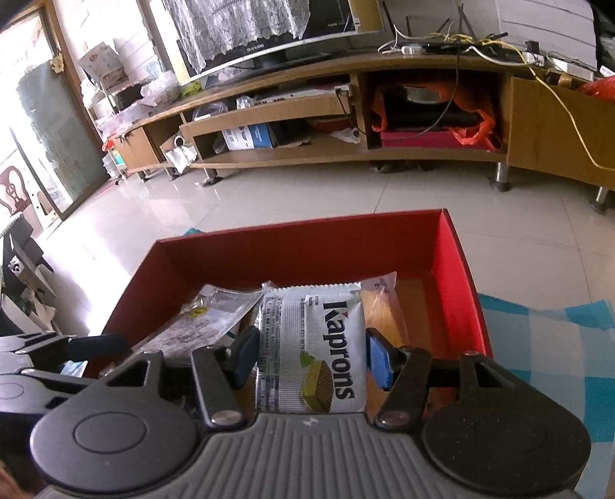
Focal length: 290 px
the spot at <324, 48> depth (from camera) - 85.8 centimeters
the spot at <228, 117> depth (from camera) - 83.2 centimeters
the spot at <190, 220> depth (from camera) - 101.1 centimeters
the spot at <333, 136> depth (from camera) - 89.6 centimeters
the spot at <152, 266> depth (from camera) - 25.9 centimeters
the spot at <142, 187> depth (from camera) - 151.5 centimeters
